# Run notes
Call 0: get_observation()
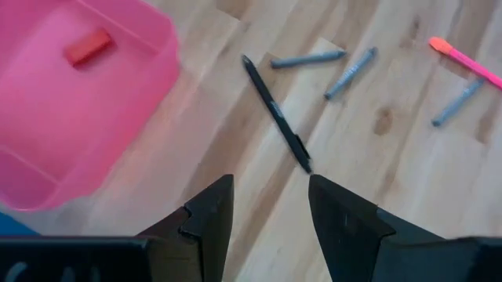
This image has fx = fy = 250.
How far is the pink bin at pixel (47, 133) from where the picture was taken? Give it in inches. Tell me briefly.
Roughly 10.0 inches from the viewpoint.
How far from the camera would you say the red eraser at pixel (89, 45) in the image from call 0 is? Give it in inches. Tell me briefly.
Depth: 10.4 inches.
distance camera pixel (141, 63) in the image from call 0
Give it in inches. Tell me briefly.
That's 10.8 inches.
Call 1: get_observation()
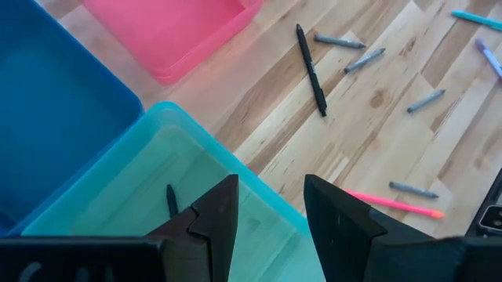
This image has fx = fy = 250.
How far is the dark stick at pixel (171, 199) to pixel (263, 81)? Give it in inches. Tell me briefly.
Estimated: 7.8 inches.
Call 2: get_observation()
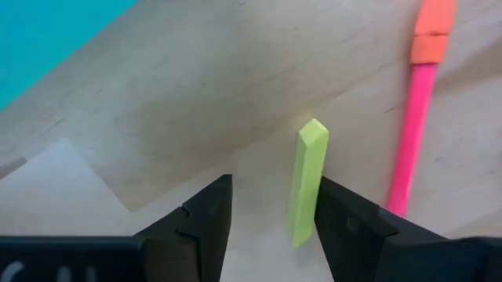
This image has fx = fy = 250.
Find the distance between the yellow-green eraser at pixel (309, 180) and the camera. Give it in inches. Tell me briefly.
Its depth is about 3.9 inches.
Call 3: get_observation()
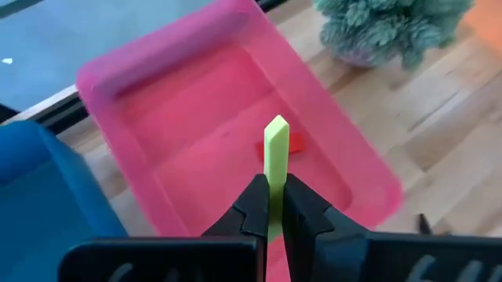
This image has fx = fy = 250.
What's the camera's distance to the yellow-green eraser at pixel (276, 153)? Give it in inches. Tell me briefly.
Maybe 3.5 inches.
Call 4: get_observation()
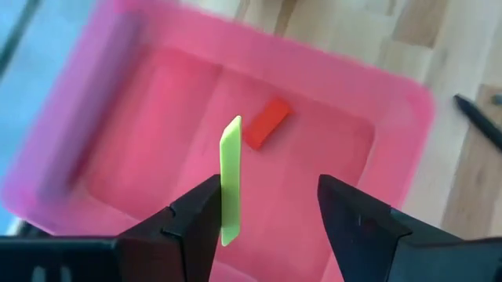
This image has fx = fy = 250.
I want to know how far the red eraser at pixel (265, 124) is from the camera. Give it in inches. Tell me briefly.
Around 9.0 inches.
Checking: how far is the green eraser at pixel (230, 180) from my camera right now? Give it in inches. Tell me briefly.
The camera is 3.8 inches from the green eraser at pixel (230, 180).
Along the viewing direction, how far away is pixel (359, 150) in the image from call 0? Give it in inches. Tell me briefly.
The camera is 10.7 inches from pixel (359, 150) in the image from call 0.
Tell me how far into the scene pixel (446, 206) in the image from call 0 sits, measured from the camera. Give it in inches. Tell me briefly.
About 10.5 inches.
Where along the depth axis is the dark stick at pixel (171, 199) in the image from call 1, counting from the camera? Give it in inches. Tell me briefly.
The dark stick at pixel (171, 199) in the image from call 1 sits about 11.9 inches away.
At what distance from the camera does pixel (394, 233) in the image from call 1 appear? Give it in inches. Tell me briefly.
Depth: 2.4 inches.
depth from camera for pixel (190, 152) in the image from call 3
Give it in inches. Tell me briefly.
10.9 inches from the camera.
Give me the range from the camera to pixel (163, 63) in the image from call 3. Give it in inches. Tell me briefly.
Pixel (163, 63) in the image from call 3 sits about 11.2 inches away.
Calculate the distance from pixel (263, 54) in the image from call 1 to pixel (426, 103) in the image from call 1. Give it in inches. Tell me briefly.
Roughly 11.3 inches in a straight line.
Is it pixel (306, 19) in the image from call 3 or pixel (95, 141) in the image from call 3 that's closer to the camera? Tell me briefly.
Pixel (95, 141) in the image from call 3 is closer.
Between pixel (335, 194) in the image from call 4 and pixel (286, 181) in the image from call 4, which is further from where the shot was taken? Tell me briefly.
Pixel (286, 181) in the image from call 4, it's more distant.
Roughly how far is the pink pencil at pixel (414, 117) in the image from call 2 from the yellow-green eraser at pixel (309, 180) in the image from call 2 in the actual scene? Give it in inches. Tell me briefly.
I'd say 2.0 inches.
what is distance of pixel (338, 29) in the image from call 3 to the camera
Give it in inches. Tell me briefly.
I'd estimate 9.3 inches.
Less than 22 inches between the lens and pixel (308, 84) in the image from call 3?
Yes.
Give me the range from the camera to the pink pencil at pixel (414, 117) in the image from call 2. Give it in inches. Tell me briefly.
The depth is 4.1 inches.
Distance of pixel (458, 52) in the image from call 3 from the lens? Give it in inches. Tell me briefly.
Somewhere near 13.3 inches.
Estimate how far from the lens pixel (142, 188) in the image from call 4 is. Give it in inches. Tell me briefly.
Depth: 9.4 inches.
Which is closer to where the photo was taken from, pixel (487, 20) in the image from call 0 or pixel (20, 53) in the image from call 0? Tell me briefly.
Pretty sure it's pixel (20, 53) in the image from call 0.
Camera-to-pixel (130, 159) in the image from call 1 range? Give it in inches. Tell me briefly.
Close to 11.7 inches.
